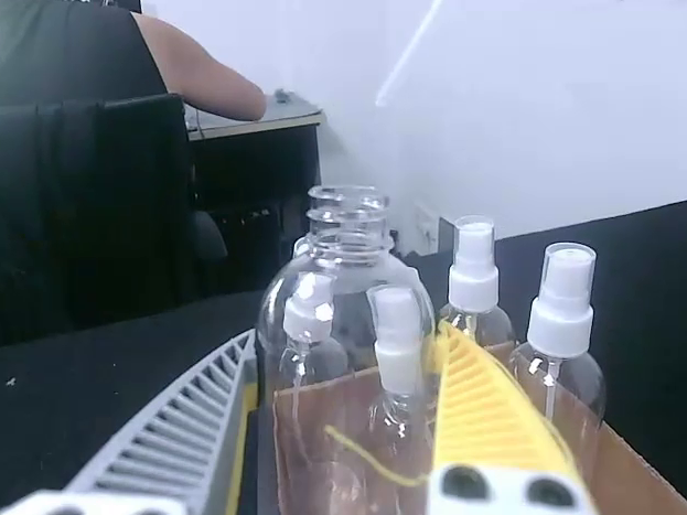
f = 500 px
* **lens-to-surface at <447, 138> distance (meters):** 1.478
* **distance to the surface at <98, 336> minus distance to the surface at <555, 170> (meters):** -0.622
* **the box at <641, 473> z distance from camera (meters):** 0.214
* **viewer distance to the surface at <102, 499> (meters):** 0.071
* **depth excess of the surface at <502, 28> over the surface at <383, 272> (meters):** 1.034
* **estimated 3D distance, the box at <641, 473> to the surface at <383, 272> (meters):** 0.175
